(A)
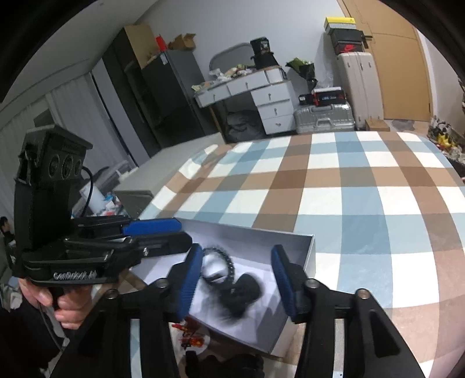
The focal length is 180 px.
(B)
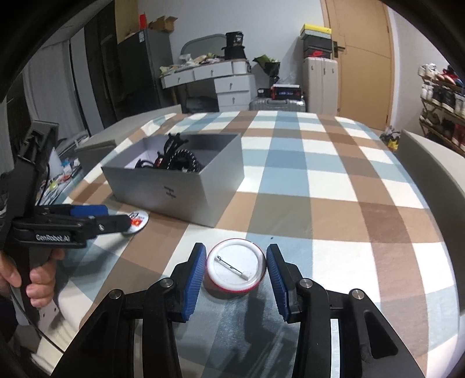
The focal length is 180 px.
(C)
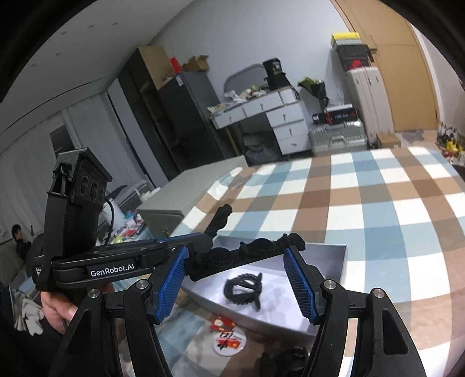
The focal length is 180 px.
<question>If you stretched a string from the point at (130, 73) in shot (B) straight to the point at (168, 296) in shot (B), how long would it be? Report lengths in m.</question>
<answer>About 2.39 m</answer>
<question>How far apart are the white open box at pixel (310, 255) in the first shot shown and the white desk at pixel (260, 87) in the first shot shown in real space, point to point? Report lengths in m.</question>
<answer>About 1.65 m</answer>
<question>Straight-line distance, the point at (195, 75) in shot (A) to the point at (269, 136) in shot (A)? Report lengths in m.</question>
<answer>About 1.20 m</answer>
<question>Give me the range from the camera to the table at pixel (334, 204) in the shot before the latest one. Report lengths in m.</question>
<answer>About 0.19 m</answer>
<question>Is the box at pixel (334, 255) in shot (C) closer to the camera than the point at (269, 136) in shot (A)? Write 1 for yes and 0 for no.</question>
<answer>1</answer>
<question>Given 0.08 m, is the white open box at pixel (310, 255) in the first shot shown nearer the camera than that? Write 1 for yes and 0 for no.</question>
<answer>0</answer>
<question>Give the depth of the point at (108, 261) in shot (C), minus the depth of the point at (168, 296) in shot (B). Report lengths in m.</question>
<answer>0.02 m</answer>
